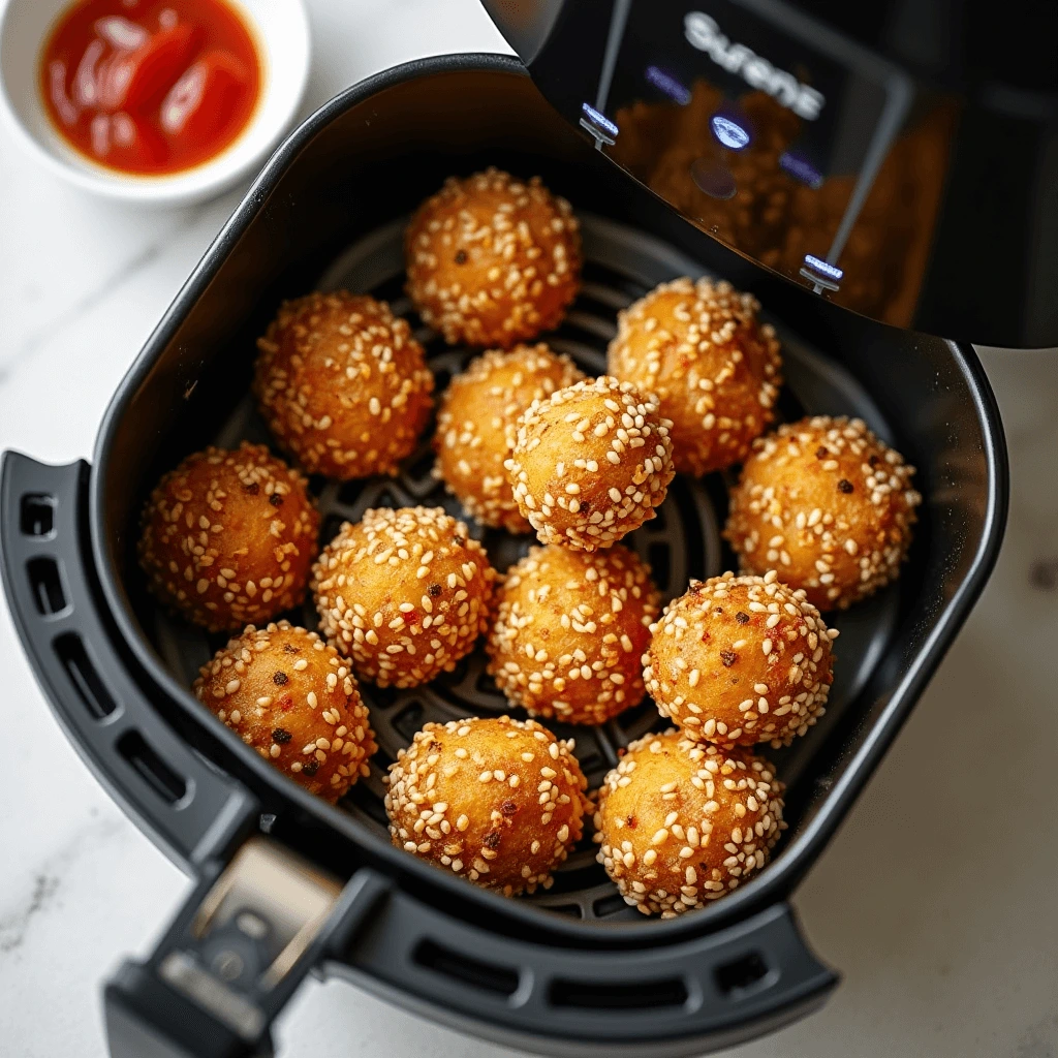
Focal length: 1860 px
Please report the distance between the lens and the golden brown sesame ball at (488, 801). 43.4 cm
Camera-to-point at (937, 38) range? 33.7 cm
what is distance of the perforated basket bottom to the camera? 49.7 cm
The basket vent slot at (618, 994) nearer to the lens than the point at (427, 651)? Yes
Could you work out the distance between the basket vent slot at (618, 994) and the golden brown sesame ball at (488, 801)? 6.6 cm
